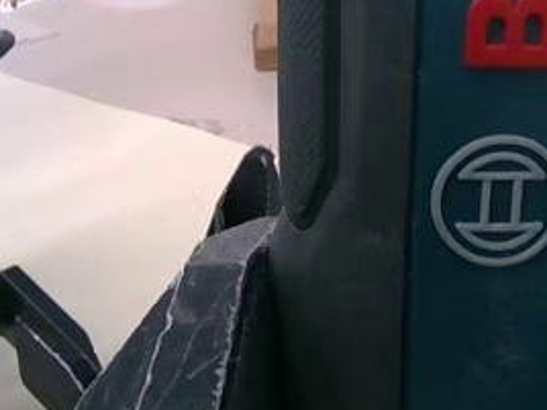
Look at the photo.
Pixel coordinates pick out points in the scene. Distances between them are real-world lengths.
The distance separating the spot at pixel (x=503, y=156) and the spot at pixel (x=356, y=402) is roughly 0.03 m.
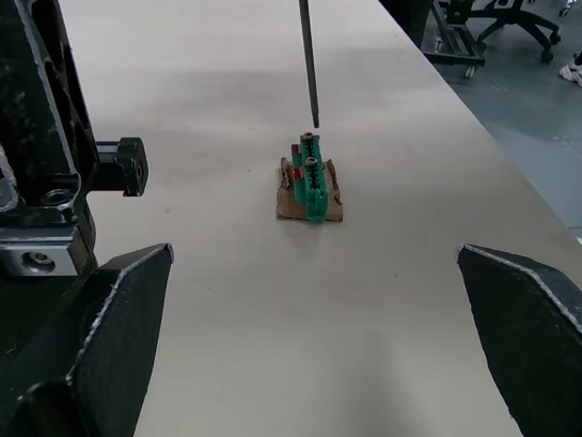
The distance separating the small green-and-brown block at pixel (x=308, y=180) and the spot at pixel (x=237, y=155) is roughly 0.05 m.
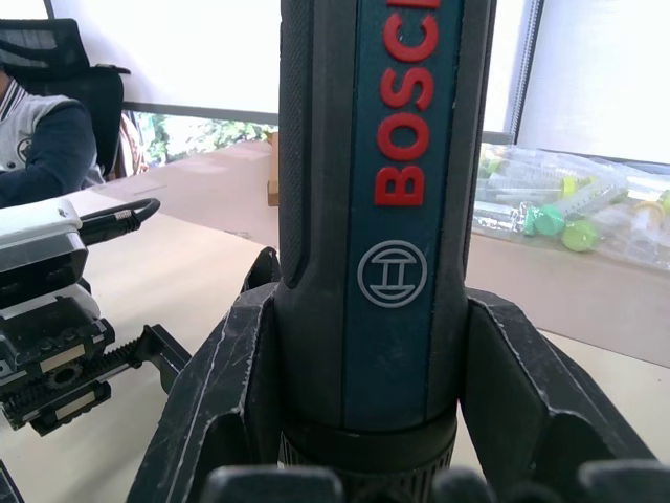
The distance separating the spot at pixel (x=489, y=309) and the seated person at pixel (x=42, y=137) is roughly 1.25 m.
